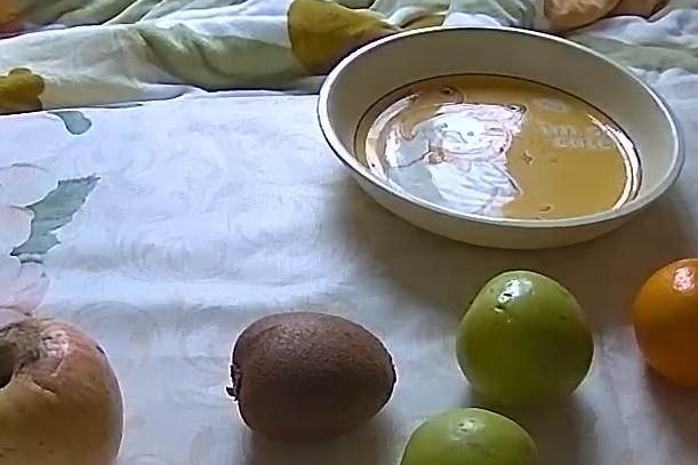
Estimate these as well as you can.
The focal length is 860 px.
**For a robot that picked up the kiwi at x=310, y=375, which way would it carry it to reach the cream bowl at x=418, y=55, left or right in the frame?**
Right.

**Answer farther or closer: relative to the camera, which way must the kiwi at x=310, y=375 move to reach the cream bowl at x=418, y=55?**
Farther.

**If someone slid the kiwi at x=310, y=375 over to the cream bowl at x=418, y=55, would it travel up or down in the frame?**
Up.

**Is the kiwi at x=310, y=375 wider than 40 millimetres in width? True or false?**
True.

